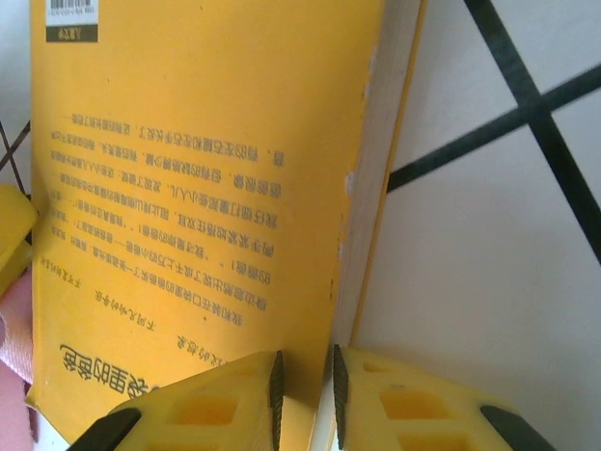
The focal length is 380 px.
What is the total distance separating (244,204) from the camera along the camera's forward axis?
0.092 meters

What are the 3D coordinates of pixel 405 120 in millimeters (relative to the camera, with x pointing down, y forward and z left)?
(-23, 85, -23)

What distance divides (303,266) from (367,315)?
0.90 inches

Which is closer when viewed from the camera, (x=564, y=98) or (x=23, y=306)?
(x=564, y=98)

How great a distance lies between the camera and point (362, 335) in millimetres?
96

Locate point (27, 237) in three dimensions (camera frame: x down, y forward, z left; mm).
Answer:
(5, 150, 108)

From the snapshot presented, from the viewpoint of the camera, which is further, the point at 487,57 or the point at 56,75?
the point at 56,75

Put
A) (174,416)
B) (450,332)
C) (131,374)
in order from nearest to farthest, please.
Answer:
(174,416), (450,332), (131,374)

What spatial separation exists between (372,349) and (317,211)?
0.129 feet

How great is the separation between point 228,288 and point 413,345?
4.7cm

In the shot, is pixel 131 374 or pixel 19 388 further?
pixel 19 388

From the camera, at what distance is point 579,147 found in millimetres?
69

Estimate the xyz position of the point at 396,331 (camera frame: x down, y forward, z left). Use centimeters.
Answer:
(2.5, 9.1, -2.3)

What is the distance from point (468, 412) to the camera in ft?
0.197

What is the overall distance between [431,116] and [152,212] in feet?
0.257

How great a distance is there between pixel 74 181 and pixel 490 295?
13.1cm

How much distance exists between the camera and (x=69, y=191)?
13.1 centimetres

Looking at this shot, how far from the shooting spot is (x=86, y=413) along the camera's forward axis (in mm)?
140

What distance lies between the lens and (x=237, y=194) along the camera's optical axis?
0.092 meters

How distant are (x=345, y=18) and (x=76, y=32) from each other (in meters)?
0.094

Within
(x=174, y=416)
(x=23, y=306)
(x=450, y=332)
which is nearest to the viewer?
(x=174, y=416)

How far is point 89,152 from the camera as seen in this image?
12.3cm

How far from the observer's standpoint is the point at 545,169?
72mm
